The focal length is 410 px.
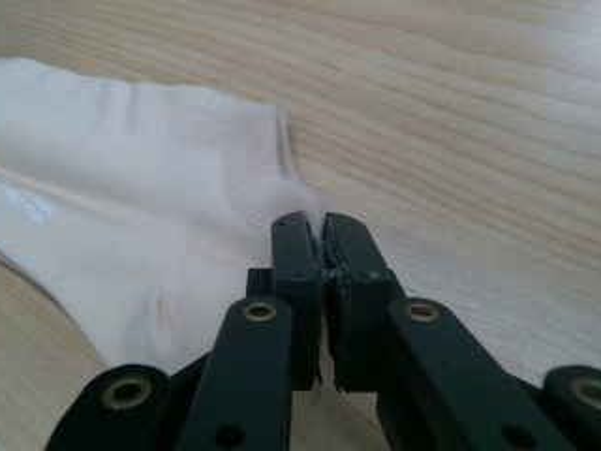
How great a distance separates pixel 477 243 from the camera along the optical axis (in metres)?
0.117

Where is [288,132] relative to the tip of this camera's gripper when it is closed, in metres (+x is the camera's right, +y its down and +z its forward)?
(-0.008, -0.039, 0.032)

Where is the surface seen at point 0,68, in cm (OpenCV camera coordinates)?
(-12.6, -6.6, 16.5)

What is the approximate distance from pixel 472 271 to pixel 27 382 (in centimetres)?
13.4

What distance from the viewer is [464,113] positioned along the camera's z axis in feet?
0.451

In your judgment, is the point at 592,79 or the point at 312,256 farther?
the point at 592,79

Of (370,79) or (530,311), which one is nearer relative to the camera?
(530,311)

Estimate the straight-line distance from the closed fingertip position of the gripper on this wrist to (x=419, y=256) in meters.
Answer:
0.031

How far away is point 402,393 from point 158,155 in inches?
3.71

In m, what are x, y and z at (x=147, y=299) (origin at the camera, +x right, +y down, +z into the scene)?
(-0.038, 0.018, 0.099)

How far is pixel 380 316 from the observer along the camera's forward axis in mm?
76

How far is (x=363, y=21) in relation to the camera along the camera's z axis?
16.4 centimetres

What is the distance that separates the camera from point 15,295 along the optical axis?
0.131 meters

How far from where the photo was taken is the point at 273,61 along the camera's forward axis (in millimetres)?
162

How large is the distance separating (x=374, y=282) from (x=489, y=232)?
6.0cm

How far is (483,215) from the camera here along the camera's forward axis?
121 mm

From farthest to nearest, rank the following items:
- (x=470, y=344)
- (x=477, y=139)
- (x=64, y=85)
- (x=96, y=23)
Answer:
1. (x=96, y=23)
2. (x=64, y=85)
3. (x=477, y=139)
4. (x=470, y=344)

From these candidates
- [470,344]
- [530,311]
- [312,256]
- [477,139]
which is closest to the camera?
[470,344]

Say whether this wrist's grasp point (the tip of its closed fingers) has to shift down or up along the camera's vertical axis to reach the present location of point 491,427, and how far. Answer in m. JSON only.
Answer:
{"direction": "down", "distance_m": 0.017}

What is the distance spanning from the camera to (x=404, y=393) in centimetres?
6.8

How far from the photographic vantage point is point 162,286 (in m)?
0.102

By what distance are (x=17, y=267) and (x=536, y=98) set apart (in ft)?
0.578

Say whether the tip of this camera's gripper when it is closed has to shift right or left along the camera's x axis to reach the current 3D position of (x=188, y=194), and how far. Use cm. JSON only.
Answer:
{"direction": "left", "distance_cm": 3.5}

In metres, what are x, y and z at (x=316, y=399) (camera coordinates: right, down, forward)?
(0.004, 0.044, 0.103)

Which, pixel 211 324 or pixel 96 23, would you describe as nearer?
pixel 211 324

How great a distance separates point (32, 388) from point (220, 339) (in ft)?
0.301

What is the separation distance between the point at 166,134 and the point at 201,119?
0.040ft
